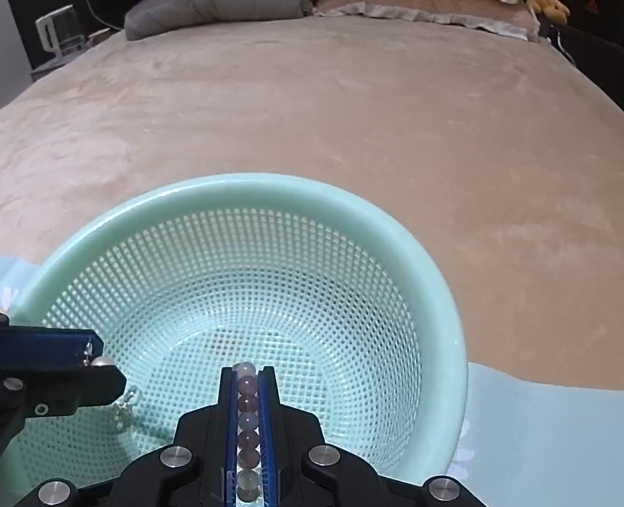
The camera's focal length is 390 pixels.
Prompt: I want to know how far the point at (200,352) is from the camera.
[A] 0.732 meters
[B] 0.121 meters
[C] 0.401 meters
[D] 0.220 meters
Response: D

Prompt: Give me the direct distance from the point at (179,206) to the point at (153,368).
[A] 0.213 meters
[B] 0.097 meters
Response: B

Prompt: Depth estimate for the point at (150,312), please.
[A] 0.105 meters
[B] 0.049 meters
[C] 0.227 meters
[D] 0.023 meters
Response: C

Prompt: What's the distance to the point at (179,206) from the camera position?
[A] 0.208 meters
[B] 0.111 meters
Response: A

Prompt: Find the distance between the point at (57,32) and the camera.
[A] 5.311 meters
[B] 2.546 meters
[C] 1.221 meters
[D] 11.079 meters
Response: C

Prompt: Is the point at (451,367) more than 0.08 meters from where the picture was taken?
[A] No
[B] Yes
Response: B

